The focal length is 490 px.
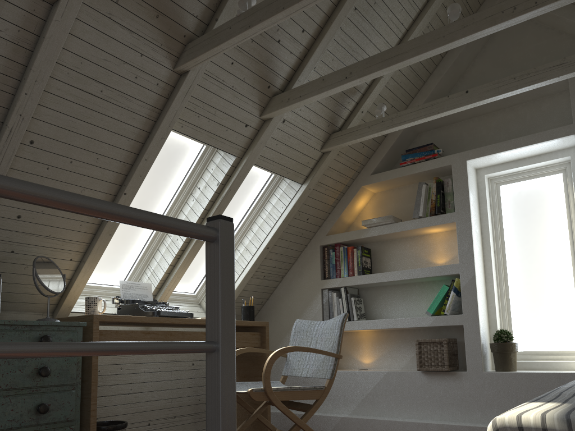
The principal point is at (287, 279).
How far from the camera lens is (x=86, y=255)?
260 centimetres

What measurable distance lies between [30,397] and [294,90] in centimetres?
191

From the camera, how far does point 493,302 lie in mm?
3147

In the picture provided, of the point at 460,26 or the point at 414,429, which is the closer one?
the point at 460,26

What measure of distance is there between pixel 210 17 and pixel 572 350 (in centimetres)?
273

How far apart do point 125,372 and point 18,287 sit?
87 cm

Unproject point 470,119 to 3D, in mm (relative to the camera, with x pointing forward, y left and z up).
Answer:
(3350, -1244, 1085)

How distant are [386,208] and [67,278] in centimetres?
223

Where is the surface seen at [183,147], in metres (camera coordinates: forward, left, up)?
(2.86, 0.60, 0.77)

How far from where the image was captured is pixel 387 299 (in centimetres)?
359

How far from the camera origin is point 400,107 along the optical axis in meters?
3.37

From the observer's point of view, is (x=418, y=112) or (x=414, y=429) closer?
(x=418, y=112)

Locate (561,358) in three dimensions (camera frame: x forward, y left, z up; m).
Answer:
(2.96, -1.65, -0.48)

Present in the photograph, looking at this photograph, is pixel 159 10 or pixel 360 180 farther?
pixel 360 180

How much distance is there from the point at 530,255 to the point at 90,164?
2.67m

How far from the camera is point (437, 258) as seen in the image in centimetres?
340

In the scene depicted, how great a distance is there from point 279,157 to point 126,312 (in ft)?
4.20

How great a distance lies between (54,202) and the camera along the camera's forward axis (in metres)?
0.55

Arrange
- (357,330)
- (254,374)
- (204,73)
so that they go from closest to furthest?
(204,73) < (254,374) < (357,330)

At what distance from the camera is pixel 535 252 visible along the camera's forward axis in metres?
3.17

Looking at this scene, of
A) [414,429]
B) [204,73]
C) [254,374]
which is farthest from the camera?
[254,374]

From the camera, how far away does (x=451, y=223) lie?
3178 mm

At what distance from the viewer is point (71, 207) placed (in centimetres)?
57
